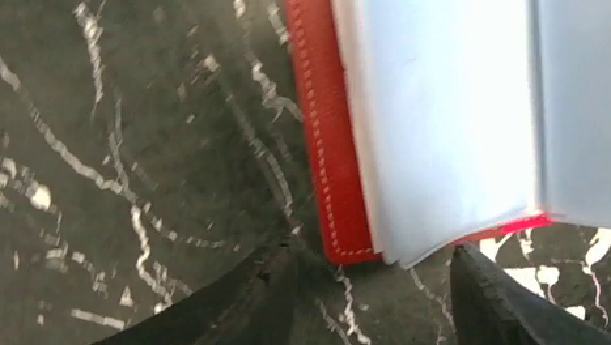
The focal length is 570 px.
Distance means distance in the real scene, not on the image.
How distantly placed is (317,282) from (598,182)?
0.312 feet

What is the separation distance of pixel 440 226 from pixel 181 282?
9.0 centimetres

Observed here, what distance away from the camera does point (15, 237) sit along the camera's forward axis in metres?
0.192

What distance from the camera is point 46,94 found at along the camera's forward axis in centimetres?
18.0

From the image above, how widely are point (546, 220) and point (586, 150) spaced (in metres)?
0.027

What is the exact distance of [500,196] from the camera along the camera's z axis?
159mm

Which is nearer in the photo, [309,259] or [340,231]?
[340,231]

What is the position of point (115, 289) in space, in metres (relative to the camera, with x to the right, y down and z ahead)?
(-0.062, 0.039, 0.196)

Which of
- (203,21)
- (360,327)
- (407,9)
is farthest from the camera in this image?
(360,327)

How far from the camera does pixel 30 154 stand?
0.185 m

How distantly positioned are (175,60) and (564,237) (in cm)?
13.9

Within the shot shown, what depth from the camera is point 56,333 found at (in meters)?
0.201

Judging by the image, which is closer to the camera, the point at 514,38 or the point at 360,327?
the point at 514,38

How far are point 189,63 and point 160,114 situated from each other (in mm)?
18

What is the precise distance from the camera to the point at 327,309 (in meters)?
0.194

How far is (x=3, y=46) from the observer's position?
0.177 m

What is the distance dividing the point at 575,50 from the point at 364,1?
59mm

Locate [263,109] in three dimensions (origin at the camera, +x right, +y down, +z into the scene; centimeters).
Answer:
(-1.2, -1.9, 17.8)

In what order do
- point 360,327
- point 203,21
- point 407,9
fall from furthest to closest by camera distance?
point 360,327 > point 203,21 > point 407,9

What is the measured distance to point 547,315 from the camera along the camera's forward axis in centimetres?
9.0

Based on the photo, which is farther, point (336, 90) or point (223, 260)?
point (223, 260)

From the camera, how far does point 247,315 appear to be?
0.098 metres

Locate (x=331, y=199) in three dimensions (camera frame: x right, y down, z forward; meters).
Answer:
(0.008, 0.007, 0.157)
